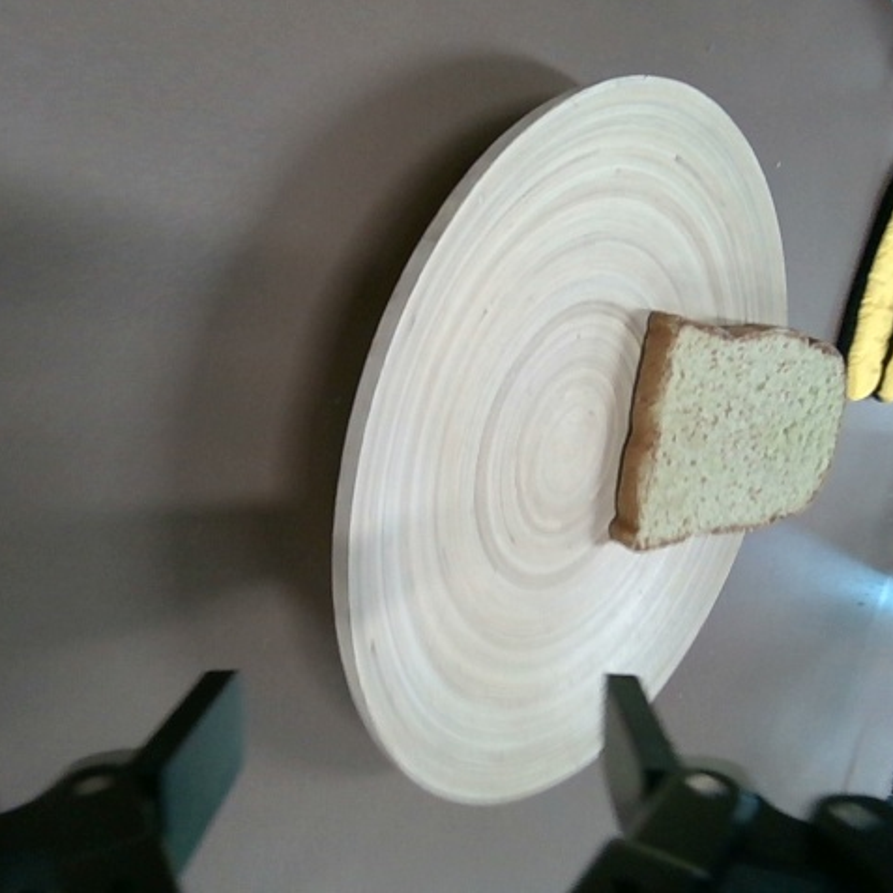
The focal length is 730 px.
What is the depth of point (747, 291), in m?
0.38
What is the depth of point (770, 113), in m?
0.42
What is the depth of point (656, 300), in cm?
34.8
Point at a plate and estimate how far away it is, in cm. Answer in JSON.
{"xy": [497, 500], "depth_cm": 30.9}
